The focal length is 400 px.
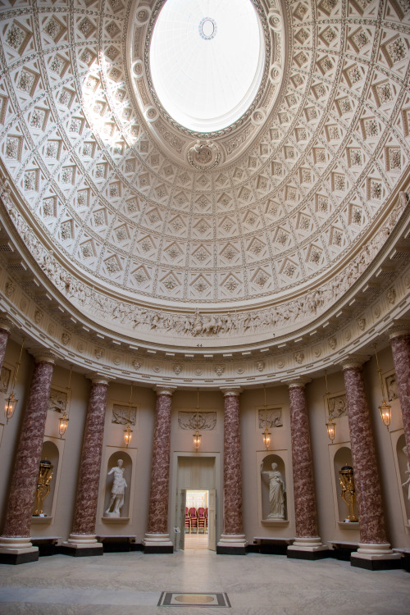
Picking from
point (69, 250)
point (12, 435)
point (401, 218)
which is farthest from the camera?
point (69, 250)

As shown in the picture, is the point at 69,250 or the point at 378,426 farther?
the point at 69,250

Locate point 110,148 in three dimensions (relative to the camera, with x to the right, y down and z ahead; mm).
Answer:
(-4957, -8305, 20828)

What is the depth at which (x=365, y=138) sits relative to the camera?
17141 mm

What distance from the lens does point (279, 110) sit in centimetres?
2091

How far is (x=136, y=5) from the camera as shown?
59.9ft

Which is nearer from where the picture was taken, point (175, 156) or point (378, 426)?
point (378, 426)

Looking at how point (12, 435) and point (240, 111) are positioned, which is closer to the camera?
point (12, 435)

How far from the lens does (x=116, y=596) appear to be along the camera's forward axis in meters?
8.94

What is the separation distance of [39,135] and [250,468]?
18.8 m

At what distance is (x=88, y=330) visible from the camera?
18.8 metres

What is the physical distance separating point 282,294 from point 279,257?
7.63 ft

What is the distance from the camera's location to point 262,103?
69.8ft

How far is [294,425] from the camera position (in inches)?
752

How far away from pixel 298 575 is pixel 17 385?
12.3 m

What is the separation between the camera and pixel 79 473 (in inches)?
727

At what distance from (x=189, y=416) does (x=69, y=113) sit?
16477mm

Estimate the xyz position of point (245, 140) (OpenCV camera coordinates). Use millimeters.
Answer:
(2314, -9514, 22688)

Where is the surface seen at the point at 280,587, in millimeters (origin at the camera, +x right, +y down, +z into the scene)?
(1961, 7241, 10289)

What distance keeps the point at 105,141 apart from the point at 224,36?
11003 millimetres

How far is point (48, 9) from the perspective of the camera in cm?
1511

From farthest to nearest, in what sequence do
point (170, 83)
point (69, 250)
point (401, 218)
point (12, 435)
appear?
1. point (170, 83)
2. point (69, 250)
3. point (12, 435)
4. point (401, 218)

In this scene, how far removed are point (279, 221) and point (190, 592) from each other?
18.4 m
